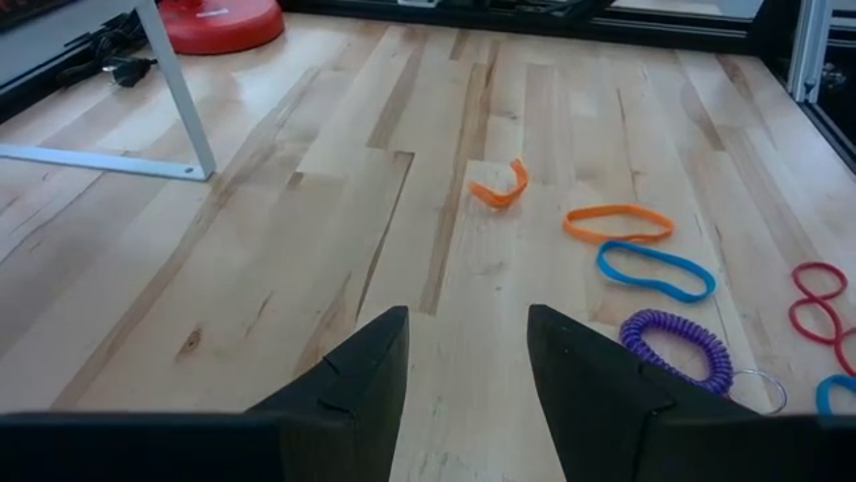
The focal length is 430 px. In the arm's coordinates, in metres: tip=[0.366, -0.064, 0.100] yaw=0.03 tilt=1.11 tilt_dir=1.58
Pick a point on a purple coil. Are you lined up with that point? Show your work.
Purple coil: pixel (676, 343)
Going straight down, the gripper lands at: (444, 468)
Gap right in the image ≈ 0.131 m
Gap up in the image ≈ 0.065 m
Image right, in the arm's axes = (cos(yaw), sin(yaw)) = (cos(0.03), sin(0.03)) = (1.000, 0.030)
Image up, in the arm's axes = (-sin(yaw), cos(yaw)) = (-0.030, 1.000)
Move = gap right × image right + gap up × image up = 0.131 × (1.000, 0.030) + 0.065 × (-0.030, 1.000) = (0.129, 0.069) m
New position = tip + move = (0.366, -0.064) + (0.129, 0.069) = (0.495, 0.005) m
Distance to move = √(0.129² + 0.069²) = 0.146 m
Lined up (within 0.02 m)? 0.146 ≥ 0.02, so no
